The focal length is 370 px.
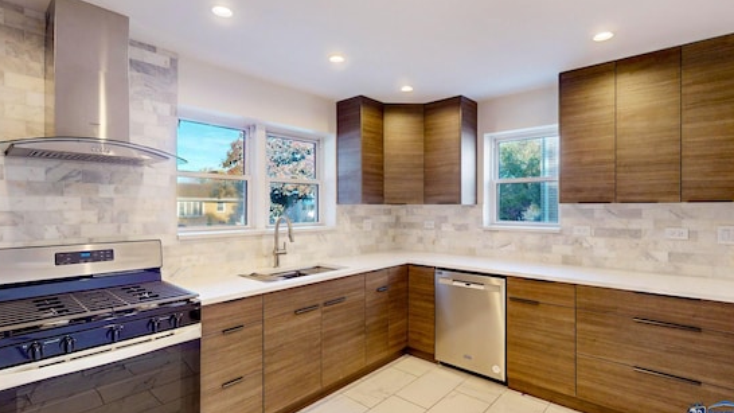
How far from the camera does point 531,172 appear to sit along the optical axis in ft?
11.4

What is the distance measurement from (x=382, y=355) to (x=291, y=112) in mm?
2243

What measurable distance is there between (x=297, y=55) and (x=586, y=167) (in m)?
2.24

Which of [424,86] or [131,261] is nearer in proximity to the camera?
[131,261]

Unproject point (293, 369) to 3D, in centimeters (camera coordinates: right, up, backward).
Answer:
(-49, -108, -246)

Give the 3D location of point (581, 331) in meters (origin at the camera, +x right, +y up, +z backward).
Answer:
(1.44, -0.84, -2.48)

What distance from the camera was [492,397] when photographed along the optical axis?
270cm

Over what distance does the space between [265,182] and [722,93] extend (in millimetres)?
3206

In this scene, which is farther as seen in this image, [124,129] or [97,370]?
[124,129]

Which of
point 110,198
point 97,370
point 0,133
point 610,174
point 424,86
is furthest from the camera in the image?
point 424,86

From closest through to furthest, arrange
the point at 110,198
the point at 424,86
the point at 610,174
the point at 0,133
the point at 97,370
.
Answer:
the point at 97,370
the point at 0,133
the point at 110,198
the point at 610,174
the point at 424,86

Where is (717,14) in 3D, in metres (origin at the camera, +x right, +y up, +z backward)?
(1.88, 1.03, -1.99)

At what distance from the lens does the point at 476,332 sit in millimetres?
2962

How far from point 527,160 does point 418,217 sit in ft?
4.09

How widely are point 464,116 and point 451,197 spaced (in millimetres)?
770

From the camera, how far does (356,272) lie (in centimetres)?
294

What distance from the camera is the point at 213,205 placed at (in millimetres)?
2896

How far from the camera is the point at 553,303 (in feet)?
8.51

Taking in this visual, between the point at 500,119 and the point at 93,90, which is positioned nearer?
the point at 93,90

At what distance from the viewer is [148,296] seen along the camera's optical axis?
1.92m

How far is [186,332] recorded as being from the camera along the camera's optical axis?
1877 millimetres

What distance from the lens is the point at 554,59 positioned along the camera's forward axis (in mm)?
2629

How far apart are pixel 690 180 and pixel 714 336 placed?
37.2 inches
